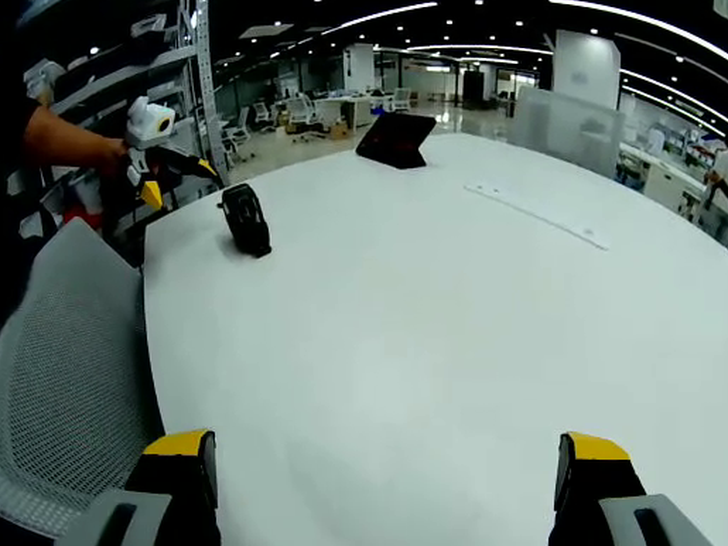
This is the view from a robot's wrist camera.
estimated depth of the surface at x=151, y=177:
0.33 meters
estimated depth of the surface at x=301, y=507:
0.14 meters
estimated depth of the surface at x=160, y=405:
0.20 meters
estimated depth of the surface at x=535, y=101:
0.94 meters
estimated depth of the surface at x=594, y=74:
2.85 meters
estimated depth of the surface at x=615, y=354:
0.20 meters
